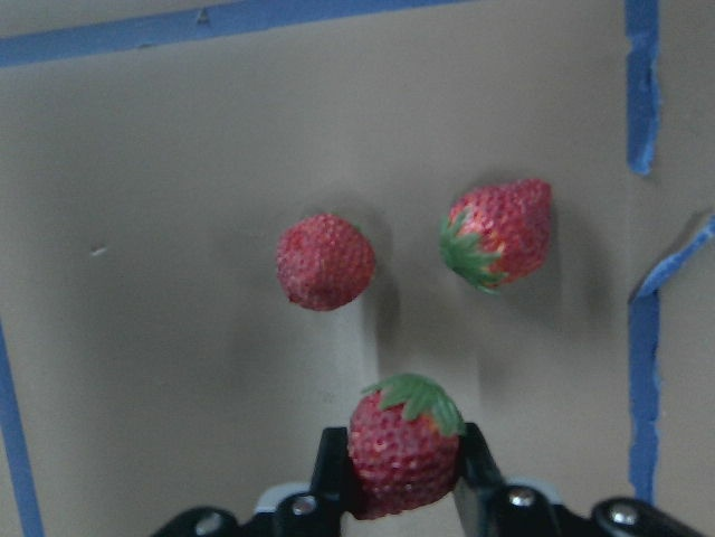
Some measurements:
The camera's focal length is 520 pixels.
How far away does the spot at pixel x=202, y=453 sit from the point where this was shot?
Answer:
19.8 centimetres
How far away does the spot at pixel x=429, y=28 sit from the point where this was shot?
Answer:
16.4 centimetres
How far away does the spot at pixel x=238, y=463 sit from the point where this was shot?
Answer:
19.7 centimetres
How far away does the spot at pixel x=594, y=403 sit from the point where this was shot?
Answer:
17.8 centimetres
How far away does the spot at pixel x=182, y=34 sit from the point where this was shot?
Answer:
17.3 centimetres
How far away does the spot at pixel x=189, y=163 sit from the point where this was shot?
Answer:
18.0 centimetres
